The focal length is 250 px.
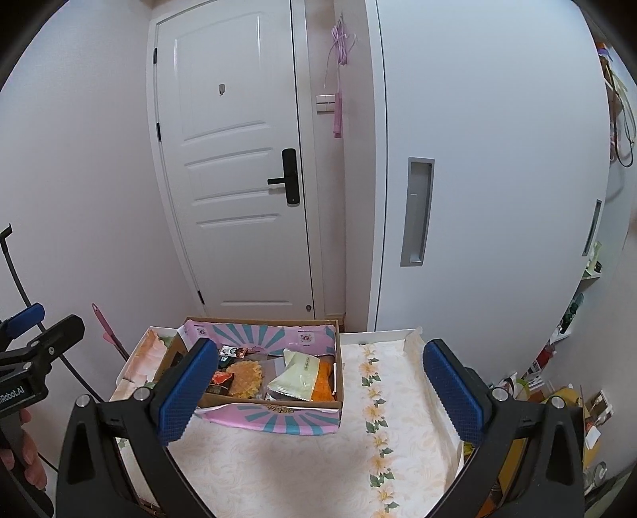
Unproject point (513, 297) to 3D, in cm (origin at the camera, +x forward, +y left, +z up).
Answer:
(48.9, -51.0, -6.6)

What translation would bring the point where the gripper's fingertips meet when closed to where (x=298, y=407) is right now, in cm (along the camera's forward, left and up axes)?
(16.4, 2.8, -14.4)

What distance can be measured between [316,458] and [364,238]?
44.8 cm

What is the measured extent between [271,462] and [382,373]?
26.3cm

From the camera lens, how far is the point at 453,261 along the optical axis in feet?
1.41

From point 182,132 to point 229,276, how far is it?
874 millimetres

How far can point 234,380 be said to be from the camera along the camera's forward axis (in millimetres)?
388

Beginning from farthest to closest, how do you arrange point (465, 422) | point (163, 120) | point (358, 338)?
point (163, 120) > point (358, 338) > point (465, 422)

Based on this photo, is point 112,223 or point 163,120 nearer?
point 112,223

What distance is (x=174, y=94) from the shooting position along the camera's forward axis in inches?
32.37

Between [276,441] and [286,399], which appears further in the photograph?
[286,399]

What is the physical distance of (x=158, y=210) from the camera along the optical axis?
43.10 inches

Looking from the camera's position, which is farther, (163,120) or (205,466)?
(163,120)

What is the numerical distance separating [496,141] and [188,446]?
0.76 metres

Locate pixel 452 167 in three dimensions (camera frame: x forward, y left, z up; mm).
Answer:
(333, -220, 173)

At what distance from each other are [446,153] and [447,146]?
0.039 feet

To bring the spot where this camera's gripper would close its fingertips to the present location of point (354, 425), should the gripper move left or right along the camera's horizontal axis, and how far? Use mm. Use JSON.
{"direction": "right", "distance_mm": 57}

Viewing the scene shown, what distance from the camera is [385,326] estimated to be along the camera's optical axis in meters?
0.52

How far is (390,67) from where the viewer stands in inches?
9.96

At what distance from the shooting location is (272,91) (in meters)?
0.86

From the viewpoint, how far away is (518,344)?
0.60 metres

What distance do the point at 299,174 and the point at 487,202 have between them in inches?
34.78

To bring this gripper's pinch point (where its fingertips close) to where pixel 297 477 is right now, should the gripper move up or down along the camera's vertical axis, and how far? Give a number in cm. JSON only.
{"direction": "down", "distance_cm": 27.0}

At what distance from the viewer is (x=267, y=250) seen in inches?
51.16

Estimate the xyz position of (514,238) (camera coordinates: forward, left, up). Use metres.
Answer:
(0.398, -0.420, 0.073)

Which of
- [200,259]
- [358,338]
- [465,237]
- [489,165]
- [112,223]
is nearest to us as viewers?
[489,165]

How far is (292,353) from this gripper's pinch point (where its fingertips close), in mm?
315
